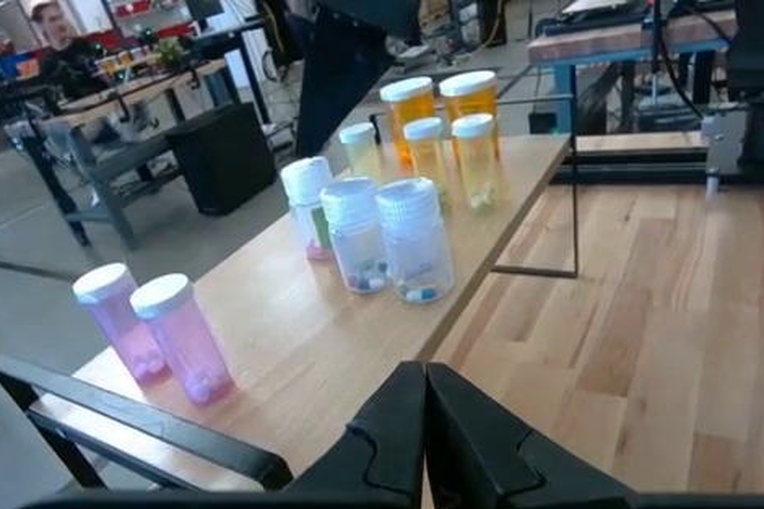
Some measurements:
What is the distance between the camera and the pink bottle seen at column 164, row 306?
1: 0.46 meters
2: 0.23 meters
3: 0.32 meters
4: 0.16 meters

2

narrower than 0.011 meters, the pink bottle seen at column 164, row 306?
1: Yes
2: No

2

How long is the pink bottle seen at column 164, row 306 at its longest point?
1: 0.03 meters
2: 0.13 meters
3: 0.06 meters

3

